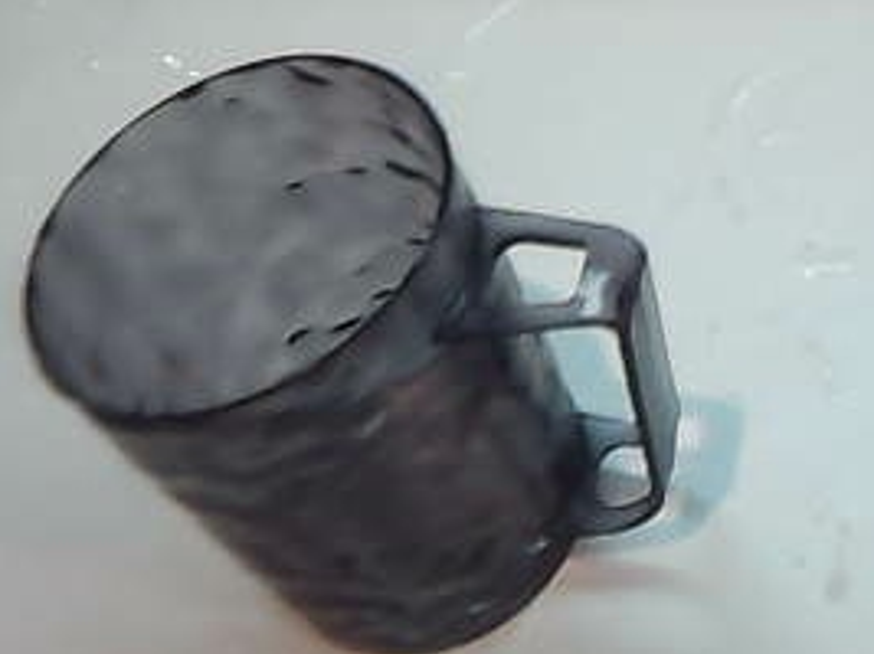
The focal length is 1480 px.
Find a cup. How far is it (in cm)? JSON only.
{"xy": [306, 371], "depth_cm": 22.6}
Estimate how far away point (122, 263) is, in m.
0.272
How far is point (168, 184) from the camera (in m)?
0.277
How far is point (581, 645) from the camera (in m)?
0.291
